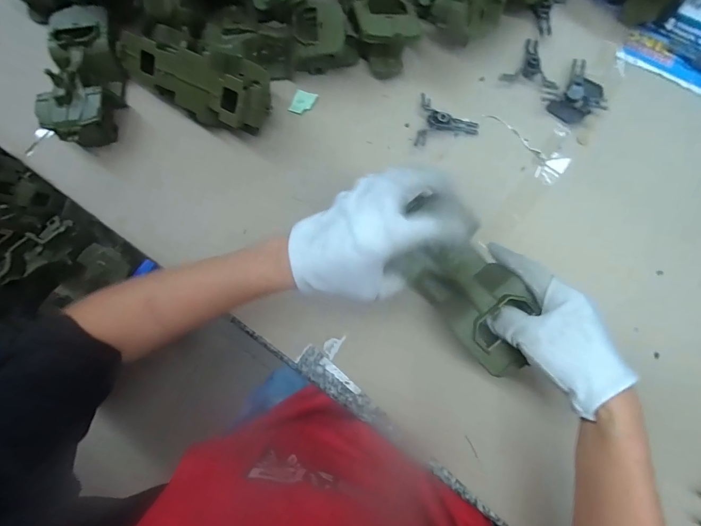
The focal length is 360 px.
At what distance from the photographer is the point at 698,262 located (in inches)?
15.60

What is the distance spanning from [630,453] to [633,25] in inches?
20.80

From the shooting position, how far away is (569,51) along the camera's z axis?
1.567 feet

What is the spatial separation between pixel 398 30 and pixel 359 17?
0.165ft

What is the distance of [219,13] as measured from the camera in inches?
17.02

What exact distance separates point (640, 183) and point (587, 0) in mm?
275

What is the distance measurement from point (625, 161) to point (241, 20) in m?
0.493

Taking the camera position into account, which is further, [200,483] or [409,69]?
[409,69]

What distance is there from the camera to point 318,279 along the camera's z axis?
0.300m

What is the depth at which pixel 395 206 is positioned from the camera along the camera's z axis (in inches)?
11.19

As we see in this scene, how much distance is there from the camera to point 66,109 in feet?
1.360

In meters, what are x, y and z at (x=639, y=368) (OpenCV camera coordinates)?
(0.308, 0.112, 0.386)

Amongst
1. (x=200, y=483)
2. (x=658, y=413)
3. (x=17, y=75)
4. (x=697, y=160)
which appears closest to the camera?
(x=200, y=483)

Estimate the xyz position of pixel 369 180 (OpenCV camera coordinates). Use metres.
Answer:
(0.016, -0.070, 0.306)

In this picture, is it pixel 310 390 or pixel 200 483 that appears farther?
pixel 310 390

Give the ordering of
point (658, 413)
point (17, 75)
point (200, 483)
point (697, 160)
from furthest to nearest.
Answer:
point (17, 75)
point (697, 160)
point (658, 413)
point (200, 483)

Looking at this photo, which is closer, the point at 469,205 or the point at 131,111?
the point at 469,205

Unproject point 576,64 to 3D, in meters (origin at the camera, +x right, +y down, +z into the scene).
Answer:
(0.289, -0.253, 0.462)

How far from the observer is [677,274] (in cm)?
39.7

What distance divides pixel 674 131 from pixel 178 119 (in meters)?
0.623

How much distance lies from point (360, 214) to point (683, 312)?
37.6 centimetres

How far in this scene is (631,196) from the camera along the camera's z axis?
426mm

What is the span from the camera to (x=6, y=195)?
2.051ft
